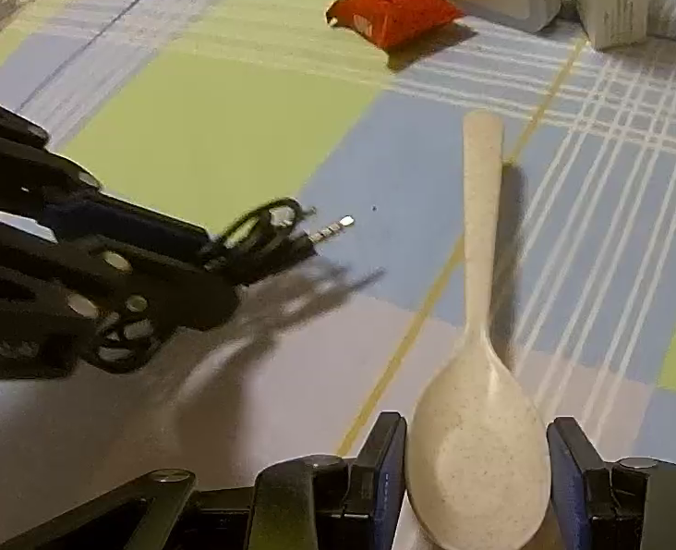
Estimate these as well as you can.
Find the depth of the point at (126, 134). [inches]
12.4
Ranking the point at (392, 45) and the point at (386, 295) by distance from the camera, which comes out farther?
point at (392, 45)
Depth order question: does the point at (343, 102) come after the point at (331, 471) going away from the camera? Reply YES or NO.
YES
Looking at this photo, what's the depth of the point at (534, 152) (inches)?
9.4
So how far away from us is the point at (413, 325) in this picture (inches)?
8.3
